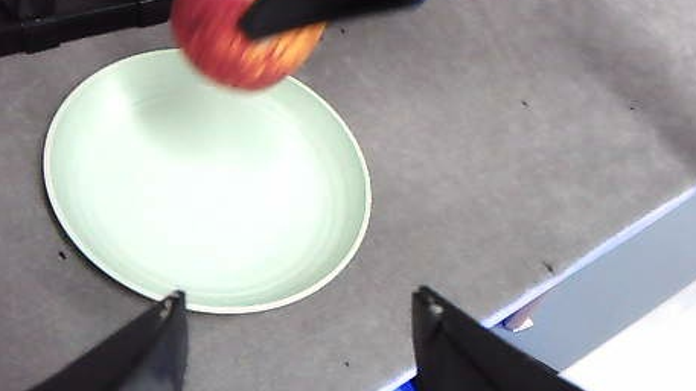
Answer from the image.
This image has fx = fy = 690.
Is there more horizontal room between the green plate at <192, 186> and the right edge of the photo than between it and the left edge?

yes

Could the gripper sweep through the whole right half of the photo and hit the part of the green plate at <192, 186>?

no

